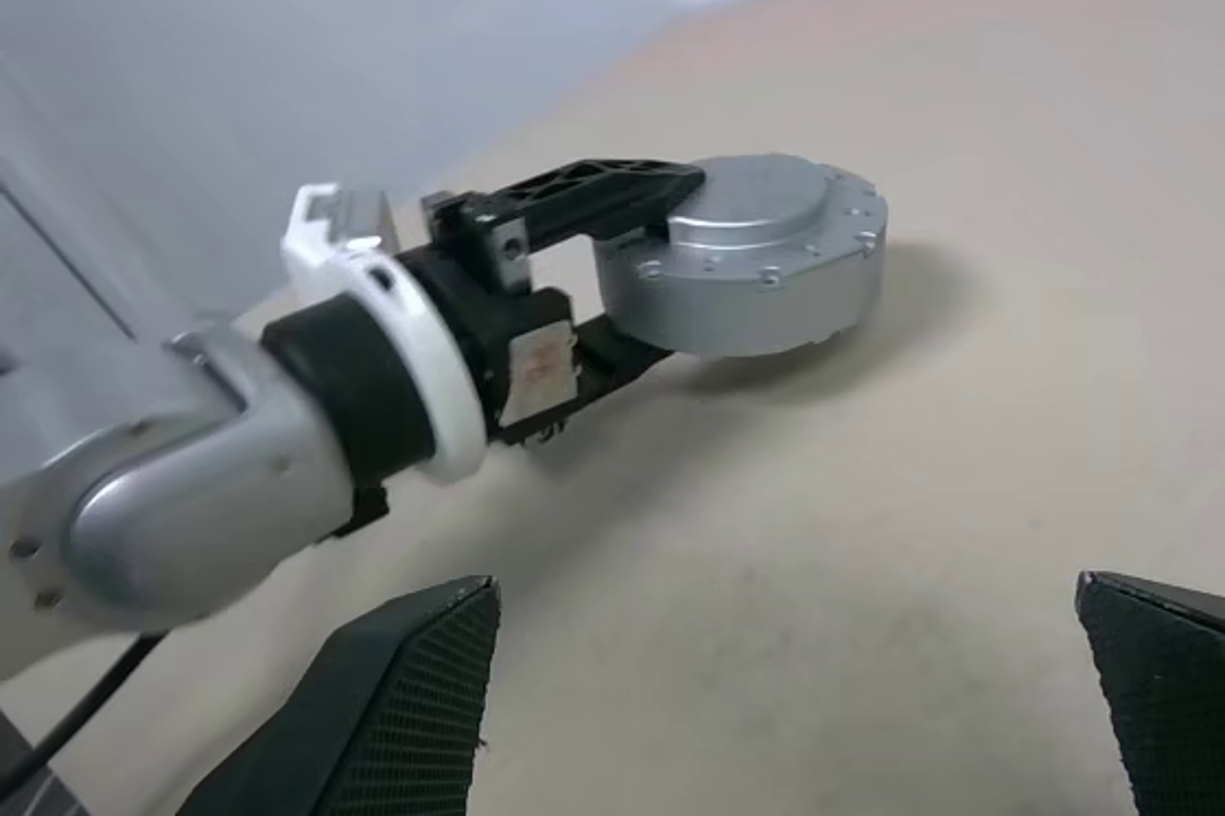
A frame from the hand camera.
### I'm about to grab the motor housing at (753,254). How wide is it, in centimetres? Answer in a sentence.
The real width of the motor housing at (753,254) is roughly 8.7 cm.

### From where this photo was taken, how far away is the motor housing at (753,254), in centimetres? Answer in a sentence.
The distance from the camera to the motor housing at (753,254) is 24.6 cm.

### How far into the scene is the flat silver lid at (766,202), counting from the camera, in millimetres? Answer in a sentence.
Measured from the camera, the flat silver lid at (766,202) is 254 mm away.

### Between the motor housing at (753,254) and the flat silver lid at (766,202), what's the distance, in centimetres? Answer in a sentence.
The vector from the motor housing at (753,254) to the flat silver lid at (766,202) has a length of 2.0 cm.

